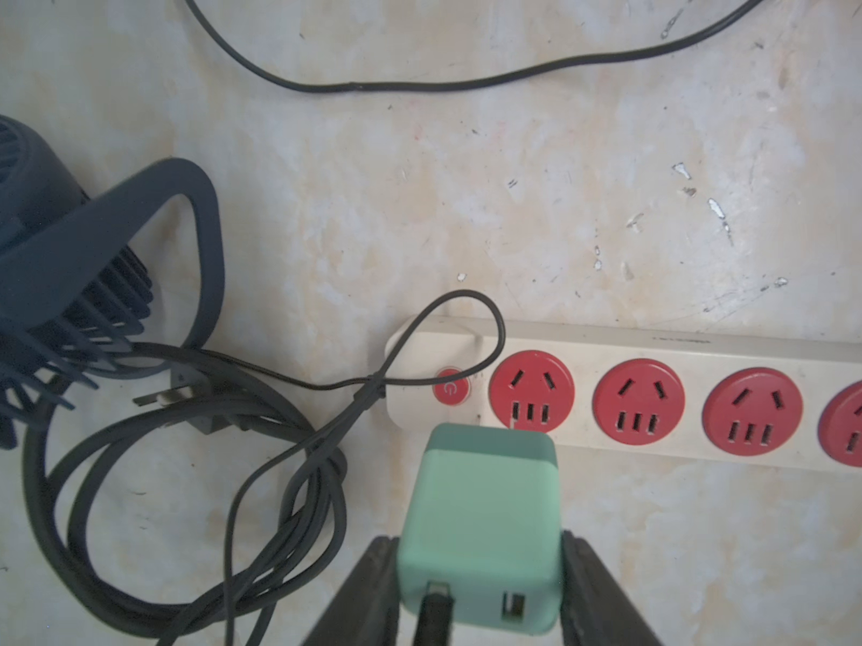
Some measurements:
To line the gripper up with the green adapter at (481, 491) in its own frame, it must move 1.2 cm up.
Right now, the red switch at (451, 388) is 7.2 cm from the gripper tips.
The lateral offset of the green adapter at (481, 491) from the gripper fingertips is 0.4 cm right.
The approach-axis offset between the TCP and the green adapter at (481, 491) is 0.5 cm.
